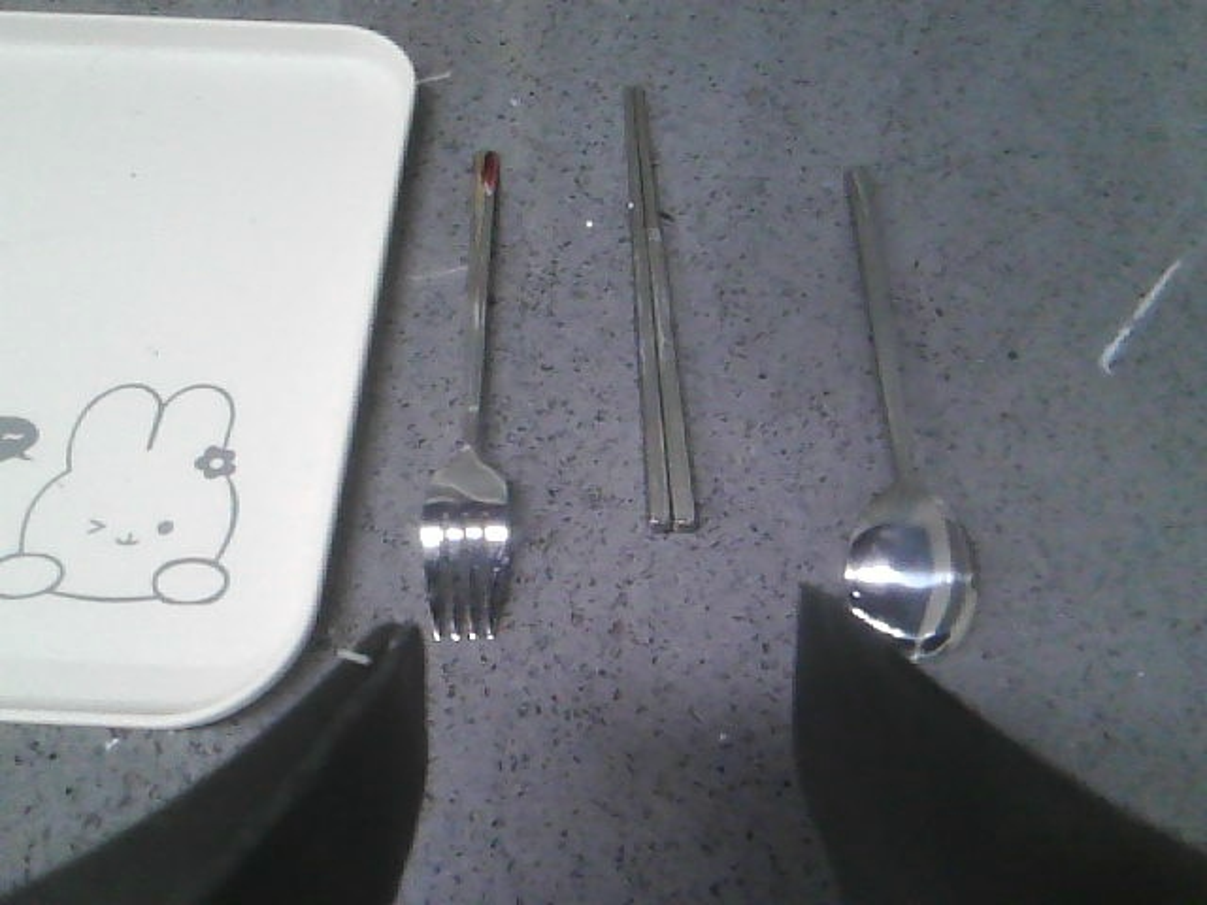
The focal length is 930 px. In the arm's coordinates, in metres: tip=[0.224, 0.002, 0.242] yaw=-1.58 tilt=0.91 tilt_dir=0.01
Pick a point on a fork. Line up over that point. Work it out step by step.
Fork: pixel (466, 504)
Where the gripper would land: (637, 842)
Gap right in the image ≈ -0.047 m
Gap up in the image ≈ 0.091 m
Image right, in the arm's axes = (cos(yaw), sin(yaw)) = (cos(-1.58), sin(-1.58)) = (-0.009, -1.000)
Image up, in the arm's axes = (-sin(yaw), cos(yaw)) = (1.000, -0.009)
Move = gap right * image right + gap up * image up = -0.047 * (-0.009, -1.000) + 0.091 * (1.000, -0.009) = (0.091, 0.046) m
New position = tip + move = (0.224, 0.002) + (0.091, 0.046) = (0.315, 0.048) m
Distance to move = sqrt(0.091^2 + 0.046^2) = 0.102 m
Lined up already (within 0.02 m)? 0.102 >= 0.02, so no
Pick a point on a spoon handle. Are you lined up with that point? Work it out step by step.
Spoon handle: pixel (860, 193)
Where the gripper would land: (637, 842)
Gap right in the image ≈ 0.089 m
Gap up in the image ≈ 0.217 m
Image right, in the arm's axes = (cos(yaw), sin(yaw)) = (cos(-1.58), sin(-1.58)) = (-0.009, -1.000)
Image up, in the arm's axes = (-sin(yaw), cos(yaw)) = (1.000, -0.009)
Move = gap right * image right + gap up * image up = 0.089 * (-0.009, -1.000) + 0.217 * (1.000, -0.009) = (0.216, -0.091) m
New position = tip + move = (0.224, 0.002) + (0.216, -0.091) = (0.440, -0.089) m
Distance to move = sqrt(0.216^2 + (-0.091)^2) = 0.234 m
Lined up (within 0.02 m)? 0.234 >= 0.02, so no
